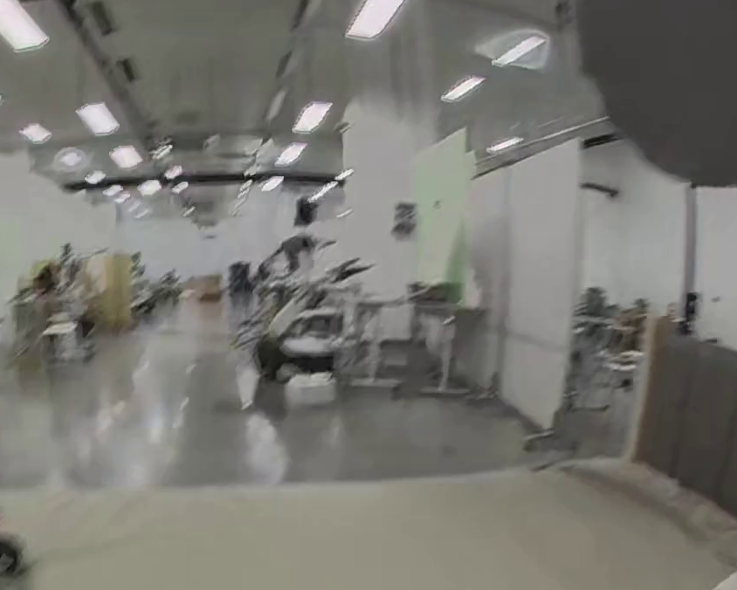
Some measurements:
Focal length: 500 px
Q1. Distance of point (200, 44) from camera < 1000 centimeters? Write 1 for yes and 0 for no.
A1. 1

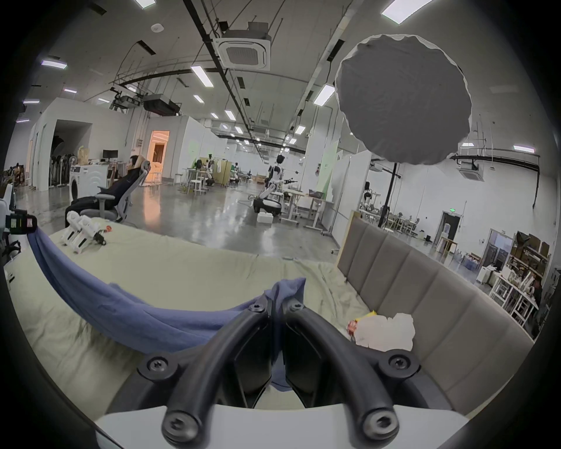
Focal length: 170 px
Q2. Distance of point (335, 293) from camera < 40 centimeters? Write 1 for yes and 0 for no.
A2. 0

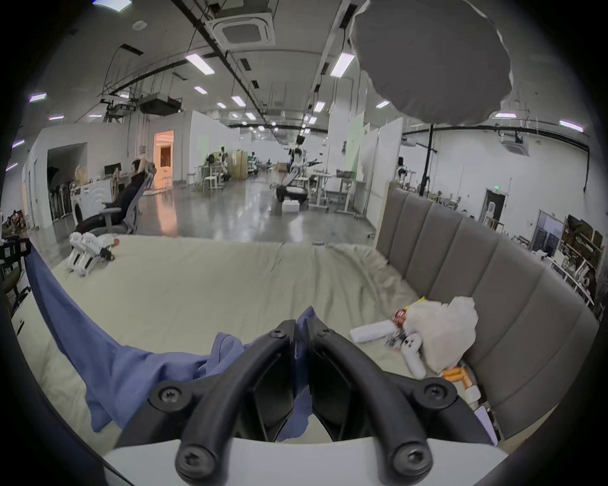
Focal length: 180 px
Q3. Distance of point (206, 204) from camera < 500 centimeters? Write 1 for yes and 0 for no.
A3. 1

